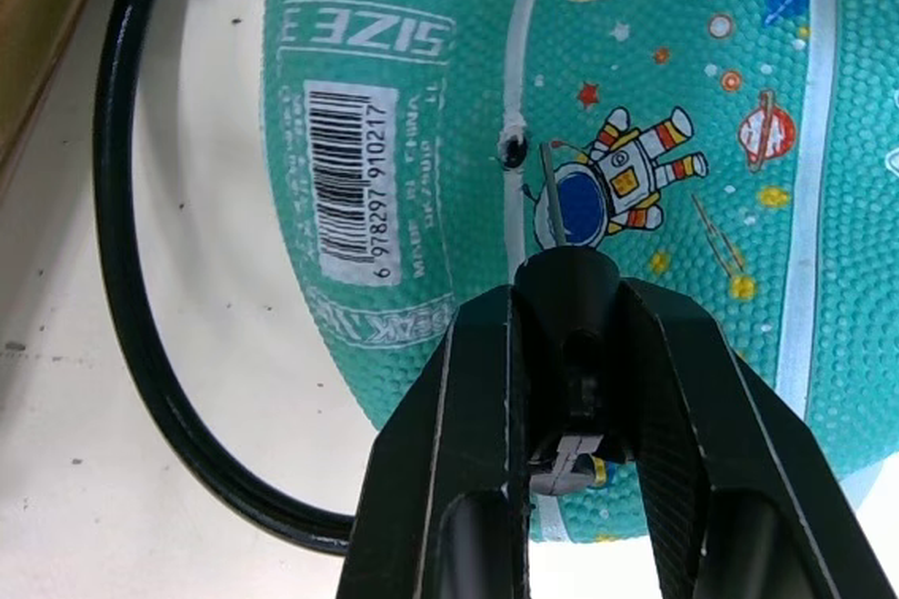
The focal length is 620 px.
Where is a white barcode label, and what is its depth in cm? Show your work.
Position in the image: (351, 118)
Edge pixels: (350, 85), (354, 285)
Size in pixels = sqrt((354 - 350)^2 + (285 - 85)^2) = 200 px
True size: about 3.1 cm
Distance from the camera = focal length * true size / size in pixels = 620 * 3.1 / 200 = 9.6 cm
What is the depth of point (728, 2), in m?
0.106
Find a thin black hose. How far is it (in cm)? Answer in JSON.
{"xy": [297, 522], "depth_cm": 11.1}
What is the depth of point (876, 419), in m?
0.105
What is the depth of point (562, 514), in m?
0.102
